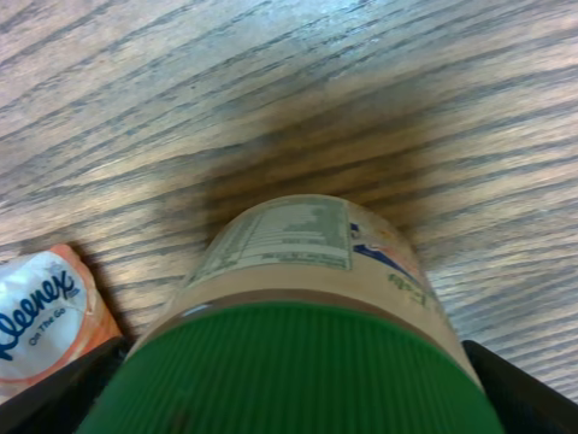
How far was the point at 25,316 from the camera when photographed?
99 mm

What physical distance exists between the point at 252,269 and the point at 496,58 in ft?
0.268

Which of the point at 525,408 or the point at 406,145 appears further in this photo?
the point at 406,145

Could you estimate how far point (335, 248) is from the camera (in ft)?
0.255

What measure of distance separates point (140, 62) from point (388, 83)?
6.7cm

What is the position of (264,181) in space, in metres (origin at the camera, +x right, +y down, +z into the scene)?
(-0.007, -0.010, 0.113)

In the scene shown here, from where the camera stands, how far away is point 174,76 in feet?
0.349

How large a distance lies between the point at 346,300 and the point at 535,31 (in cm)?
8.5

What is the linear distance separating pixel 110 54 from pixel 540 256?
0.440ft

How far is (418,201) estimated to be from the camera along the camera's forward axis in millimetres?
110

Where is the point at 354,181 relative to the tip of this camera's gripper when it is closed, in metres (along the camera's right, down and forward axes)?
(0.017, -0.045, 0.015)

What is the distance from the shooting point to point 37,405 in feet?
0.206

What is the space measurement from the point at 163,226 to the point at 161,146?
24 mm

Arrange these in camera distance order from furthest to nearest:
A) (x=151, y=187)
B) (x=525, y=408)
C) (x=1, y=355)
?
(x=151, y=187) → (x=1, y=355) → (x=525, y=408)

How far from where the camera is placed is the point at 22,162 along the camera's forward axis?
0.118 metres

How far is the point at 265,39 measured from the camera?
0.332 feet

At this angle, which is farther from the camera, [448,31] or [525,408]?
[448,31]

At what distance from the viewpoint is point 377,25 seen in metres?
0.097

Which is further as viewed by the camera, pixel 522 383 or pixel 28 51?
pixel 28 51

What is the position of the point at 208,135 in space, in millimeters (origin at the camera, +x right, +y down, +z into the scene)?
(-22, -23, 110)

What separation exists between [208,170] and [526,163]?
0.088 meters

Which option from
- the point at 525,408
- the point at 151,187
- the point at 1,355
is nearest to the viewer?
the point at 525,408

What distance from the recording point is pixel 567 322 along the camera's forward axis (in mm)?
117

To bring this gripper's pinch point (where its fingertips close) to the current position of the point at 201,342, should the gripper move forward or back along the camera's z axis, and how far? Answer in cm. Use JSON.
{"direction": "back", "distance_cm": 3.8}

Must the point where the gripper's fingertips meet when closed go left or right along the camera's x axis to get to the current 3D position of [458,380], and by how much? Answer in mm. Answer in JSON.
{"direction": "right", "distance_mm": 24}

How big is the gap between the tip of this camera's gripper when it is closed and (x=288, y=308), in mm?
40

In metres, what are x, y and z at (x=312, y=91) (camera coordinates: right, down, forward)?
(0.006, -0.034, 0.104)
